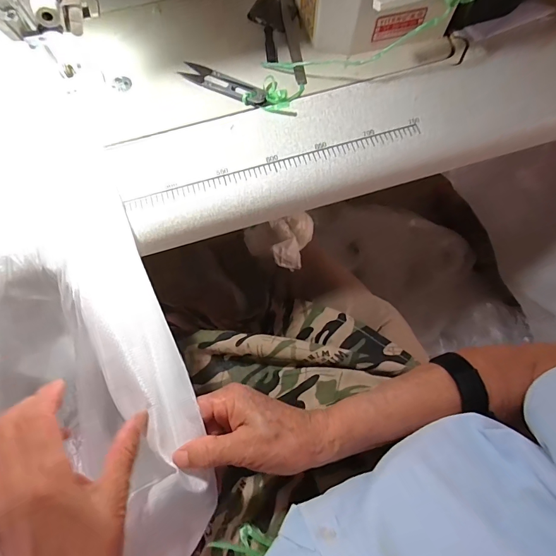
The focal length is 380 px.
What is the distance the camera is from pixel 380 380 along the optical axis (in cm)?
40.6

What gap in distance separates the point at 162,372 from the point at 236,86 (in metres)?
0.29

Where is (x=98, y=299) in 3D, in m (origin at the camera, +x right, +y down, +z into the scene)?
(-0.145, 0.017, 0.304)

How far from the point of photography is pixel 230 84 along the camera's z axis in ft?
1.26

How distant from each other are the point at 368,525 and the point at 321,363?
218 mm

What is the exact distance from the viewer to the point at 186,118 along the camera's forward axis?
379 mm

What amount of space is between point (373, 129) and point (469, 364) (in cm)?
23.6

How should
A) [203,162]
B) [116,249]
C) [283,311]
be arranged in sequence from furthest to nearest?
[283,311] > [203,162] > [116,249]

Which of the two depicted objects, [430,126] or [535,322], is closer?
[430,126]

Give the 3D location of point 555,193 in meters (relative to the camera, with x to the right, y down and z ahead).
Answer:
(0.415, -0.126, 0.561)

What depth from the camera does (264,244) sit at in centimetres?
56.9

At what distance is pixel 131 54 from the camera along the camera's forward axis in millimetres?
399

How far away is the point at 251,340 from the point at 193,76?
0.30 meters

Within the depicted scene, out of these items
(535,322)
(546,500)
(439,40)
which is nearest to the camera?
(546,500)

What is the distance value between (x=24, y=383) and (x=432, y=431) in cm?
37.2

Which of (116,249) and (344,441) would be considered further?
(116,249)

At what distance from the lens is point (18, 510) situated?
0.691 feet

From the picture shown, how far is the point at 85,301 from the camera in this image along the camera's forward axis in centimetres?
30.3

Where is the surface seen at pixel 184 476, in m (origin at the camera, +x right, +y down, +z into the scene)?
(-0.069, 0.146, 0.276)

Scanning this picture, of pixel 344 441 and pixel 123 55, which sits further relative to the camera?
pixel 123 55

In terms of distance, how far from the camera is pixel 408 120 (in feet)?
1.22

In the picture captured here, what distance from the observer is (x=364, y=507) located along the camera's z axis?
24.0cm

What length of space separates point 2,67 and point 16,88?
0.02 meters
